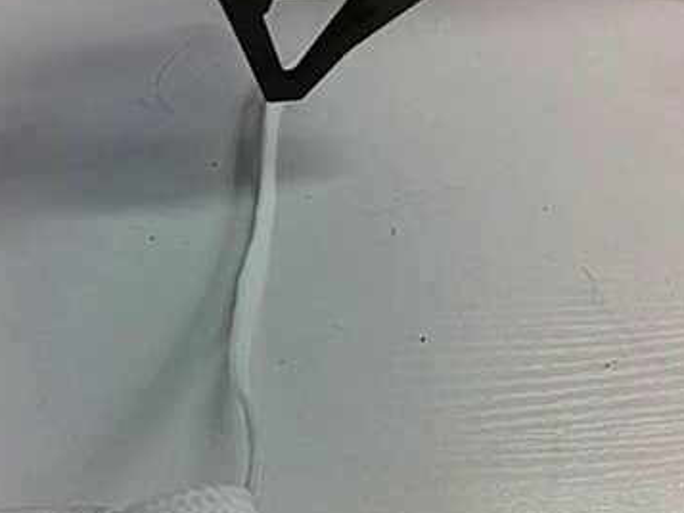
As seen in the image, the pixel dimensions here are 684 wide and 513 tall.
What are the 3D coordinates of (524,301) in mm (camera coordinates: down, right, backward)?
(15, 64, -222)

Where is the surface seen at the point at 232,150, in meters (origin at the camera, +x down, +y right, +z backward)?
(-0.044, -0.045, -0.265)

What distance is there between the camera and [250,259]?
0.762ft

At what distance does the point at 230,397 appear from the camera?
0.667ft

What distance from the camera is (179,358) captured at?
0.21 m

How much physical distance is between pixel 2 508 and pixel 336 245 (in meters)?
0.15

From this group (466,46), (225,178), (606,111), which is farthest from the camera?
(466,46)

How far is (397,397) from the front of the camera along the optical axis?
203 mm

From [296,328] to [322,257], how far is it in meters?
0.03

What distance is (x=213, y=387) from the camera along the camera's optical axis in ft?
0.67

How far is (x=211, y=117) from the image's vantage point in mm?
276

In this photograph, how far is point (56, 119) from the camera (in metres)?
0.28

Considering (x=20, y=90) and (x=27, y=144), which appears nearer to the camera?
(x=27, y=144)

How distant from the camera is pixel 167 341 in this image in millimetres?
214

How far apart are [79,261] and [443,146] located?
152 millimetres

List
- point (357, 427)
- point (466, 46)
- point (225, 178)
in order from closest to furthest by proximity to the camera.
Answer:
point (357, 427) → point (225, 178) → point (466, 46)

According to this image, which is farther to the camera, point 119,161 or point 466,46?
point 466,46

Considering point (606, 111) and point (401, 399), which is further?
point (606, 111)

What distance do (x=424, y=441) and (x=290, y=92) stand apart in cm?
12.9

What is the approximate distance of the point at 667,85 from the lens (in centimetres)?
28.8

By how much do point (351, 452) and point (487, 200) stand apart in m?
0.11

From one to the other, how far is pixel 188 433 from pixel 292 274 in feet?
0.22

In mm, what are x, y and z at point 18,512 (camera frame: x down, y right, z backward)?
(82, -101, -178)
